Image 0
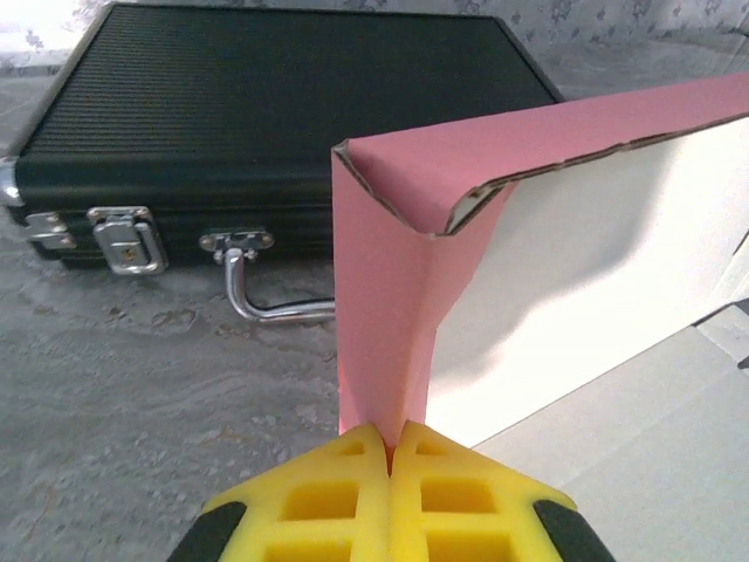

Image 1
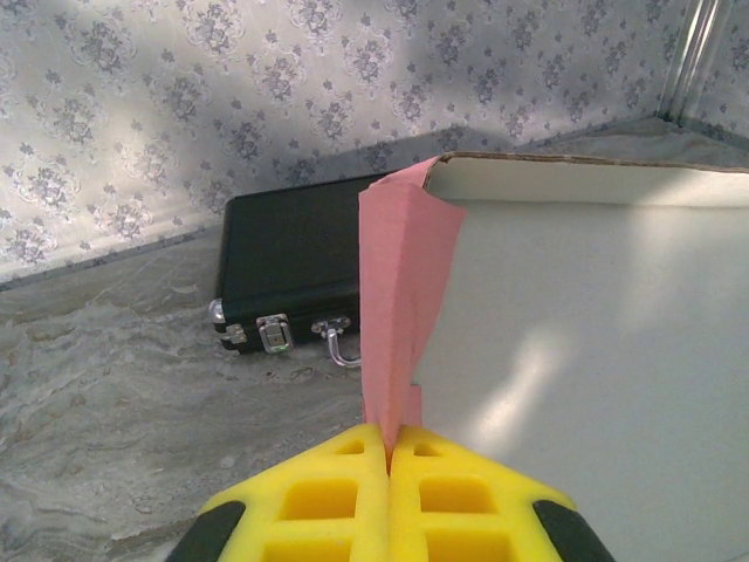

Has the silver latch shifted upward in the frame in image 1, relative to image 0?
no

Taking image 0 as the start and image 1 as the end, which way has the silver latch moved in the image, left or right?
right

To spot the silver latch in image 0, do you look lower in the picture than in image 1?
no

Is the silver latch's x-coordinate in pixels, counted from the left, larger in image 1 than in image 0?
yes

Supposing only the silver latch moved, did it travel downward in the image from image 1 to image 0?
no

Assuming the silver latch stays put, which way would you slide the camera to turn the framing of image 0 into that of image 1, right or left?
left

